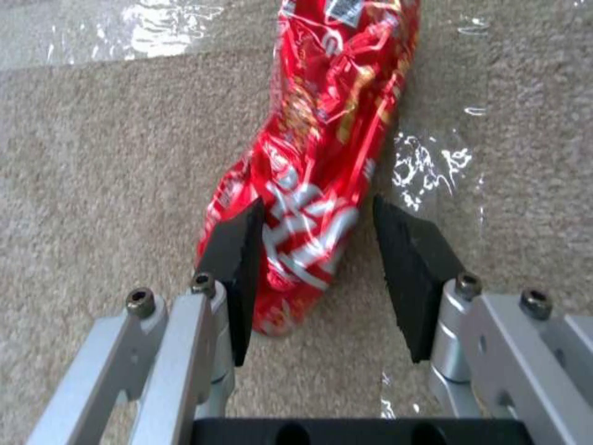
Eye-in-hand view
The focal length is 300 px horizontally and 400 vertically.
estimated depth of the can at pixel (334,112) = 130mm
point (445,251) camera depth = 91mm
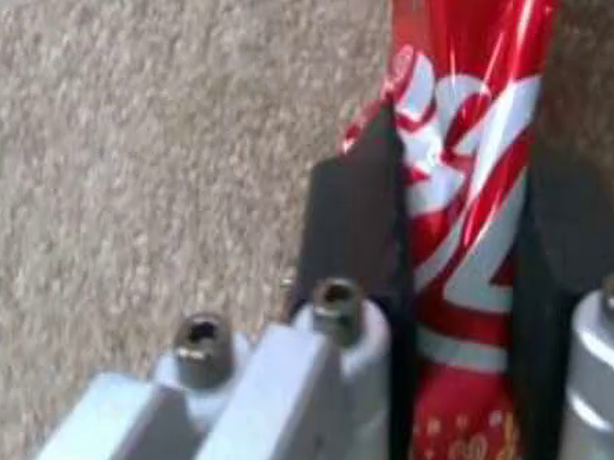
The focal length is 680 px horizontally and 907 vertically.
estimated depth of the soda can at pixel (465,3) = 94mm
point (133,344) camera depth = 168mm
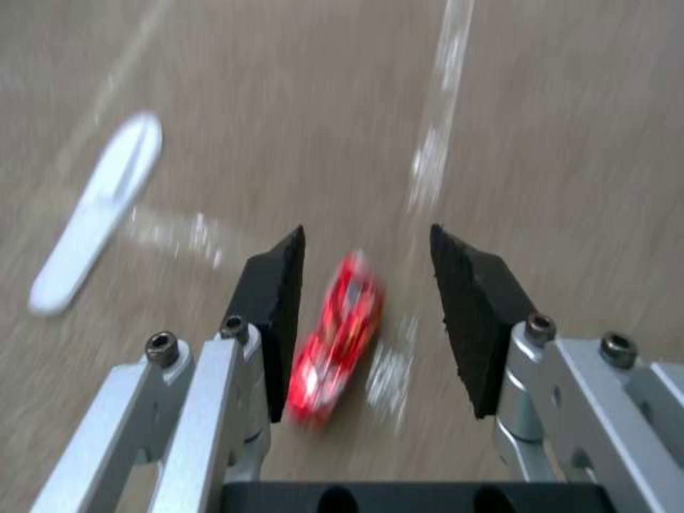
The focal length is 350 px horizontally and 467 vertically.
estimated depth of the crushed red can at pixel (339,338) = 383mm
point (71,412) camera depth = 431mm
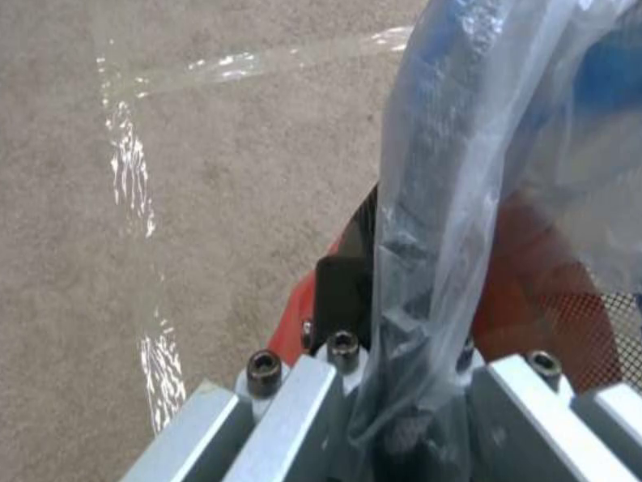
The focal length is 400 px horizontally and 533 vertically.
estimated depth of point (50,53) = 606mm
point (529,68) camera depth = 90mm
